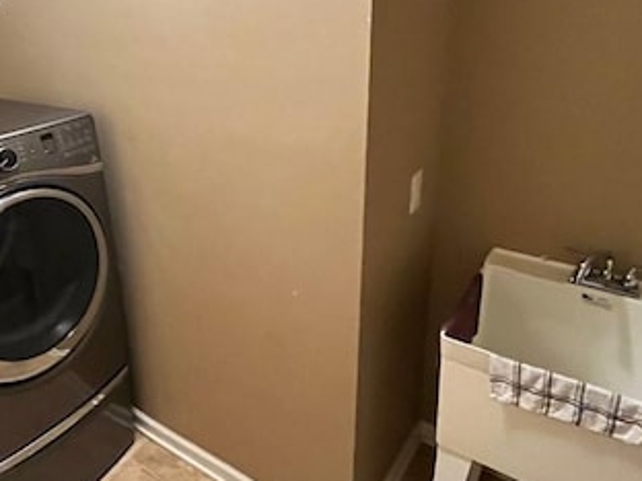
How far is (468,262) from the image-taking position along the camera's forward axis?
1.68 meters

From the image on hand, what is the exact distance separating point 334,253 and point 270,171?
0.22 meters

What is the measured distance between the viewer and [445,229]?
65.8 inches

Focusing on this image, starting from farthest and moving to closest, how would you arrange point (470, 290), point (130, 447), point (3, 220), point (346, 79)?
point (130, 447) → point (470, 290) → point (3, 220) → point (346, 79)

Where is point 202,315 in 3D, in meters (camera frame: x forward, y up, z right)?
(1.53, -0.20, -0.33)

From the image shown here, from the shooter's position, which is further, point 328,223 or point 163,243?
point 163,243

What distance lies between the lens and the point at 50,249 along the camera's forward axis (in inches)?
56.2

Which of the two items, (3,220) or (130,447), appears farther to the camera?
(130,447)

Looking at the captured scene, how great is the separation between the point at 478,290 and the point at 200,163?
2.47ft

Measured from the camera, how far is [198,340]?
159cm

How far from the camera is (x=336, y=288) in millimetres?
1271

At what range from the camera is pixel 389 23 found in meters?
1.07

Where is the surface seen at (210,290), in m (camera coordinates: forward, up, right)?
(1.48, -0.13, -0.30)

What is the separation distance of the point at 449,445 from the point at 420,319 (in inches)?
17.1

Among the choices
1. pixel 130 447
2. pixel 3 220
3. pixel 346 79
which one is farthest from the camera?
pixel 130 447

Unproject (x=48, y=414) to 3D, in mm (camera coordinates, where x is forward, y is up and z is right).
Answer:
(1460, -469, -739)

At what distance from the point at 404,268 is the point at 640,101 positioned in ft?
2.03

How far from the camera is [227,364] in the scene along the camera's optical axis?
5.12ft

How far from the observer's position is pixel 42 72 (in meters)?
1.50

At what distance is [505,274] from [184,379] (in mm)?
939

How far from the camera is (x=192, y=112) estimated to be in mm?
1275

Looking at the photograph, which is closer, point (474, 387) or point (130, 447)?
point (474, 387)

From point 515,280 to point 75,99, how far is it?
1.26 meters
